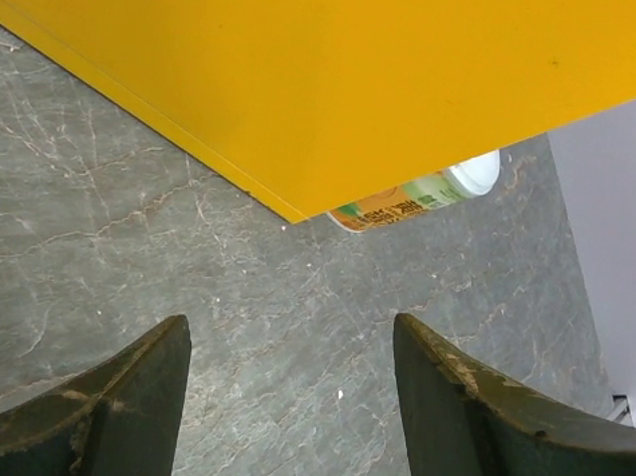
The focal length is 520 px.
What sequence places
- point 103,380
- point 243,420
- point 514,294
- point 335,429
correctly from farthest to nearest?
1. point 514,294
2. point 335,429
3. point 243,420
4. point 103,380

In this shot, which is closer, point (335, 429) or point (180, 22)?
point (180, 22)

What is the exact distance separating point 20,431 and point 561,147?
833 millimetres

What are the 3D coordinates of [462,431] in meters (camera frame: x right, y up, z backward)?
(0.024, -0.033, -0.088)

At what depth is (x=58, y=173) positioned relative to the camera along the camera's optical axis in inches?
7.69

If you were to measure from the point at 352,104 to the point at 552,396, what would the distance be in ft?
1.48

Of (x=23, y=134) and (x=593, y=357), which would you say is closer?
(x=23, y=134)

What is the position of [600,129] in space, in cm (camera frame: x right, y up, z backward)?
(39.8, 15.4, -75.4)

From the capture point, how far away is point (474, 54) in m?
0.18

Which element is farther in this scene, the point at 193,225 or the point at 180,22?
the point at 193,225

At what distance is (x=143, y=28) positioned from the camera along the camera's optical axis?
0.611 ft

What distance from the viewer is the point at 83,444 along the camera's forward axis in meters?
0.07

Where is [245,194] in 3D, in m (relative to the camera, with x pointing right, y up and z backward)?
(-0.037, 0.022, -0.269)

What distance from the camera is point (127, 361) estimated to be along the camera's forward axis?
0.10 metres

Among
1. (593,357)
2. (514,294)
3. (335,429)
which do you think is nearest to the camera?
(335,429)

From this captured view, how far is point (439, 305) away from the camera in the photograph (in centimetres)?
39.7

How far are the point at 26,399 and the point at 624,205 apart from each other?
77.6 centimetres

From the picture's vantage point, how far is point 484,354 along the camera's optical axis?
0.43 metres

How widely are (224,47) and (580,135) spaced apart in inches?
28.19

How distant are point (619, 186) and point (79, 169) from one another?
29.19 inches

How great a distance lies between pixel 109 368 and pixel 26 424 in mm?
27

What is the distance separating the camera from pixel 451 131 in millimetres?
211

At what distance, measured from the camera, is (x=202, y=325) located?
229 mm
